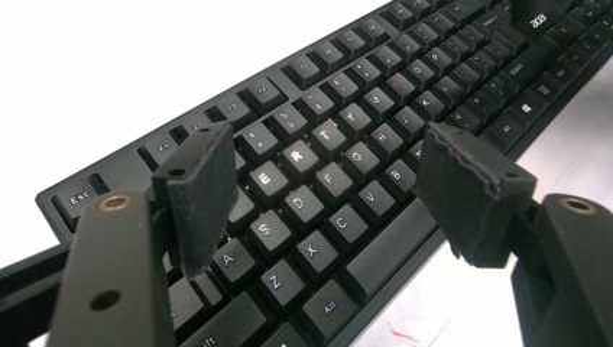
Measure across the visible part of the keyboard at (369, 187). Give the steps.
True size ~ 13.3 cm
Edges: (295, 52), (415, 270)
Size in pixels = sqrt((415 - 295)**2 + (270 - 52)**2) = 249 px
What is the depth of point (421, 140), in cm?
16.7
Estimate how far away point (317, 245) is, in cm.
13.3
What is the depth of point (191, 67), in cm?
18.8
